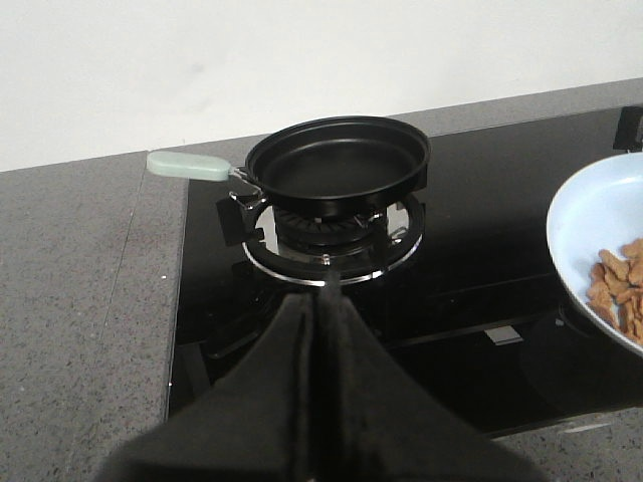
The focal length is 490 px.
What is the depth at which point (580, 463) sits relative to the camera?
280 millimetres

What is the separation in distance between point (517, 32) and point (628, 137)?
0.785 ft

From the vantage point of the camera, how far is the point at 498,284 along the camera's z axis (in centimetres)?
40.6

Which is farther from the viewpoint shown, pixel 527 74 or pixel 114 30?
pixel 527 74

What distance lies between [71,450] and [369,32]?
571mm

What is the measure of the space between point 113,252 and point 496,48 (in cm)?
57.8

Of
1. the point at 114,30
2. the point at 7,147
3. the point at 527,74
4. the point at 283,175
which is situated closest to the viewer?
the point at 283,175

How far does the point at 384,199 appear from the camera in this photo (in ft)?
1.270

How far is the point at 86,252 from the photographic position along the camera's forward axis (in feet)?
1.638

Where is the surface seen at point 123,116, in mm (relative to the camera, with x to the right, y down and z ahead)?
(-266, -136, 662)

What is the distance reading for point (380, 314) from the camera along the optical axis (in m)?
0.387

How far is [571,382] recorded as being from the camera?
32.3 cm

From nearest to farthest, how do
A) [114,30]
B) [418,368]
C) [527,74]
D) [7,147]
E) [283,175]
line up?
1. [418,368]
2. [283,175]
3. [114,30]
4. [7,147]
5. [527,74]

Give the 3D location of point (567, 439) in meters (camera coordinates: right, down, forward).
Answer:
(0.144, 0.130, 0.292)

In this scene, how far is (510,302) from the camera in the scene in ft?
1.270

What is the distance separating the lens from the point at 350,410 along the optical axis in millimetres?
72

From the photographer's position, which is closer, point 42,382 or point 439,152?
point 42,382

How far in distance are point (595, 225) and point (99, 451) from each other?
0.375 m

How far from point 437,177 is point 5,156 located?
562 millimetres

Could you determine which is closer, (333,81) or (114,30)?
(114,30)

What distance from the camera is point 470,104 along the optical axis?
0.746 m

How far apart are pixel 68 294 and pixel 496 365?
0.364 metres

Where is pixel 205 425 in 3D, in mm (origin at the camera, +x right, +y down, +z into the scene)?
(-15, 26, 63)
